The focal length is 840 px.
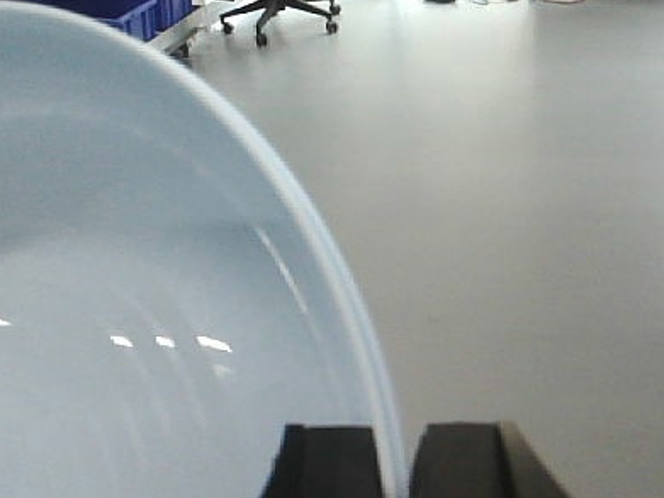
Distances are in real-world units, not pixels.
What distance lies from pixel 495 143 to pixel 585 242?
0.71m

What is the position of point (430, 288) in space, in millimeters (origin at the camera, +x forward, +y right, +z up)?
(1971, 232, -93)

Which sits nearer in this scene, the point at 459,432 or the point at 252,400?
the point at 459,432

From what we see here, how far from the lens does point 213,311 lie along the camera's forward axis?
8.17 inches

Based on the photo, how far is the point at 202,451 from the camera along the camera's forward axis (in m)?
0.18

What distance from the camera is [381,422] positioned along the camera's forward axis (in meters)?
0.11

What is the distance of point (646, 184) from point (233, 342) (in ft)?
7.54

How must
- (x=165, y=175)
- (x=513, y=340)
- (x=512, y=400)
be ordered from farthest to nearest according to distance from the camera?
(x=513, y=340), (x=512, y=400), (x=165, y=175)

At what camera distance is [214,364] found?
20.1 cm

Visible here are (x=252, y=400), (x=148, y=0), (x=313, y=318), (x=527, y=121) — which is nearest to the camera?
(x=313, y=318)

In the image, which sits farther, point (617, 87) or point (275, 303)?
point (617, 87)

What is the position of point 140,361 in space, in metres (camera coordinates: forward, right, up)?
(0.194, -0.043, -0.025)

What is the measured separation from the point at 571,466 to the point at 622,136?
1.48 meters

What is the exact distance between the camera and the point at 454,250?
6.939 feet

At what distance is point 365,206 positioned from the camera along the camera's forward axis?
2.40 metres

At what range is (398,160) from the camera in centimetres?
265.8

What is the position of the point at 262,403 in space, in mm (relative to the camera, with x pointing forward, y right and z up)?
(194, -16, -36)

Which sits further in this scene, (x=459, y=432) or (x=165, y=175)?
(x=165, y=175)

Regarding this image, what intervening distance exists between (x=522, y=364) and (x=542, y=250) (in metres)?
0.47

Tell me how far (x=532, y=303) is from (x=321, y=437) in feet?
5.96

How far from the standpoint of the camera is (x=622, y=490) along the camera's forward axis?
1.36m

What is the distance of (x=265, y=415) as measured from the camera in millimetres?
189

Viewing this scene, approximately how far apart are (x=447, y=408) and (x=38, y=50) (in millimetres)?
1502
